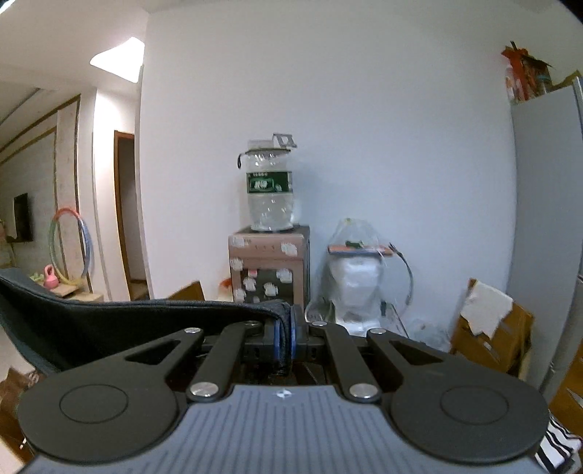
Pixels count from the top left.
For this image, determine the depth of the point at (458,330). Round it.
That's 40 in.

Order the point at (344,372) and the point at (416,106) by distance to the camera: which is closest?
The nearer one is the point at (344,372).

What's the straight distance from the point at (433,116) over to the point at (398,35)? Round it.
My estimate is 16 in.

